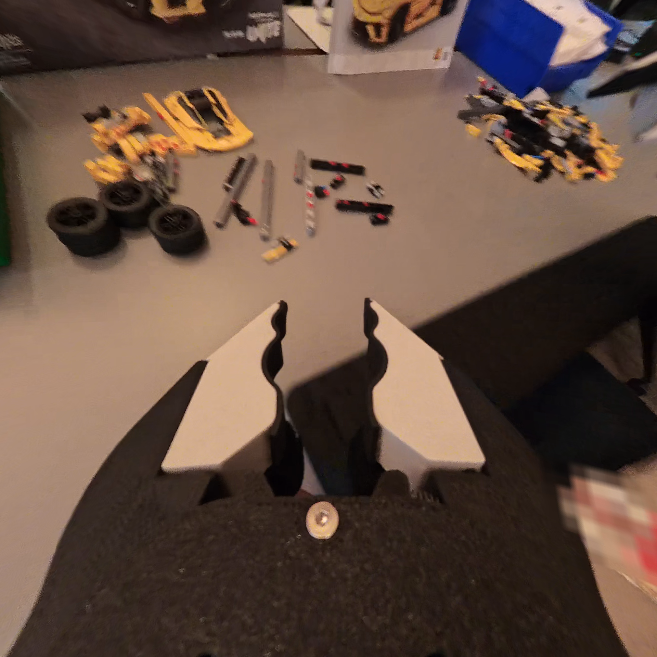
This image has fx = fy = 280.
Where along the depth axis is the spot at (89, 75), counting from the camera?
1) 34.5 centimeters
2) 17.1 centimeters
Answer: 1
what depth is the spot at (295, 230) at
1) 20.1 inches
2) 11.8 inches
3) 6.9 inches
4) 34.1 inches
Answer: 2
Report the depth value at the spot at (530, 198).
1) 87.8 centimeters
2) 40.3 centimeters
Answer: 2
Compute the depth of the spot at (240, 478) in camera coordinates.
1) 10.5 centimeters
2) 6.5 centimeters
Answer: 2
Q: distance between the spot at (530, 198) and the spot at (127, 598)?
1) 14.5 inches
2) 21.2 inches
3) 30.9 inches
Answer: 2
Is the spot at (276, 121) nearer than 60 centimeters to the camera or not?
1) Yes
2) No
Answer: 1
